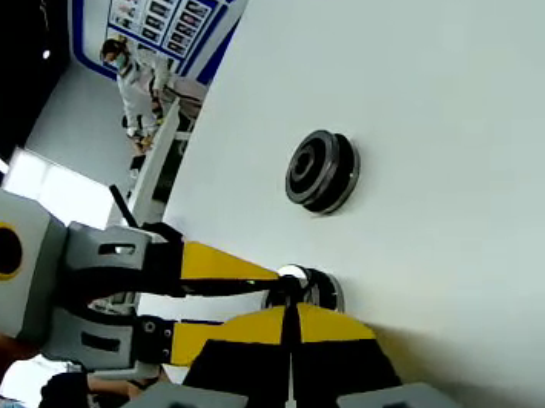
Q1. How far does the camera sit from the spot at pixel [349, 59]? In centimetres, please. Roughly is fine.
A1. Roughly 20 cm

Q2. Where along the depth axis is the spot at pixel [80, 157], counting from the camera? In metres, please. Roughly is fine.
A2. Roughly 3.65 m

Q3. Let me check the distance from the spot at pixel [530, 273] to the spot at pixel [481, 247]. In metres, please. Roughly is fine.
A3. Roughly 0.02 m

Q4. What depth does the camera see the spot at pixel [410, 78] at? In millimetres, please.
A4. Roughly 143 mm

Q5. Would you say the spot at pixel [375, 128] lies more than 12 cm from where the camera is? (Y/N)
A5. Y

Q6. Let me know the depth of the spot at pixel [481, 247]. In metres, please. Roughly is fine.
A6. Roughly 0.09 m

